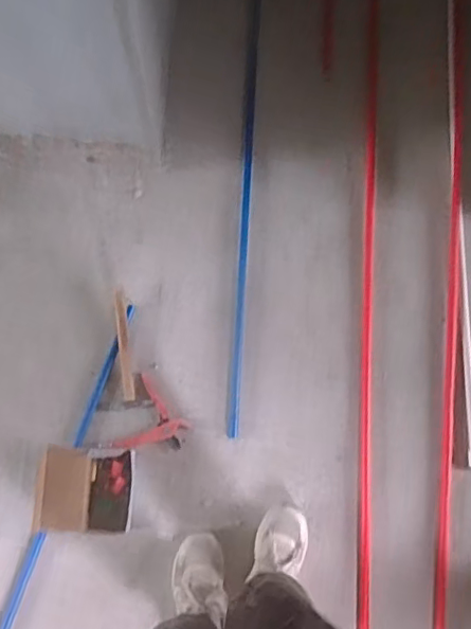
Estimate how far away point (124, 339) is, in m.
1.453
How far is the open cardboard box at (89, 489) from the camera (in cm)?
134.5
